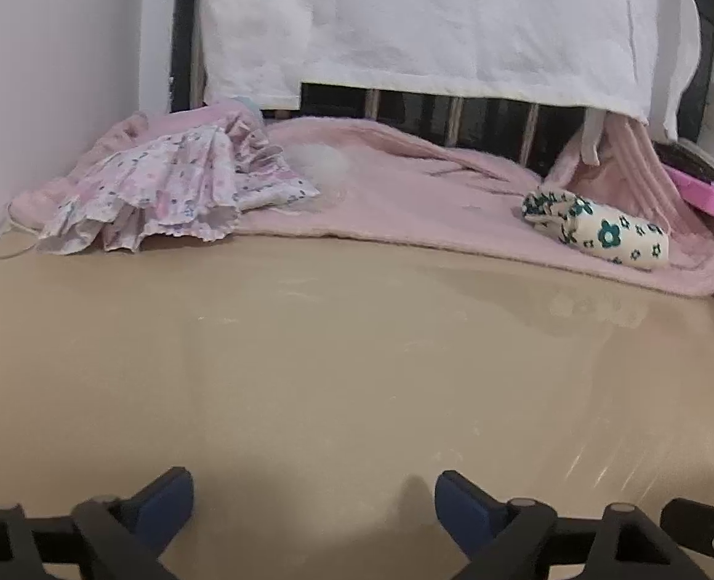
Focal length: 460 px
Estimate depth: the surface at (x=263, y=337).
Answer: It's about 25.7 centimeters away.
does the camera sit more than 100 centimeters from the surface at (x=128, y=74)
Yes or no?
Answer: no
What's the front-to-back distance from the surface at (x=544, y=542) to the surface at (x=567, y=203), relative to the camera?
Answer: 38.3 centimeters.
For this image, determine the depth of the surface at (x=513, y=30).
Answer: That's 57.1 centimeters.
In this image, which is closer: the surface at (x=127, y=75) or the surface at (x=22, y=397)?
Answer: I'd say the surface at (x=22, y=397).
I'm wondering how far the surface at (x=22, y=397) is from the surface at (x=567, y=203).
Answer: Roughly 50.8 centimeters in a straight line.
